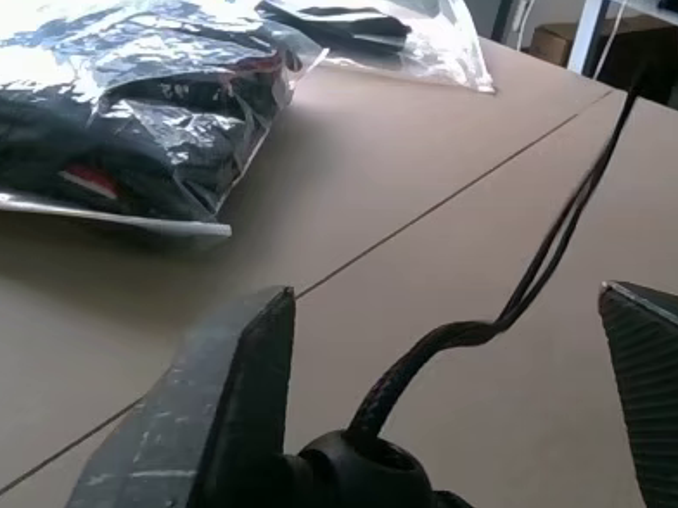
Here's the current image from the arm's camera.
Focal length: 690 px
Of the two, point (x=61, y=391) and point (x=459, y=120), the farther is point (x=459, y=120).
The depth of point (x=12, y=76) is 11 inches.
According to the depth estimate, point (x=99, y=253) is 10 inches from the camera.
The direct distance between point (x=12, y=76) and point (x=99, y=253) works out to 3 inches.
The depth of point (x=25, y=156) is 10 inches.
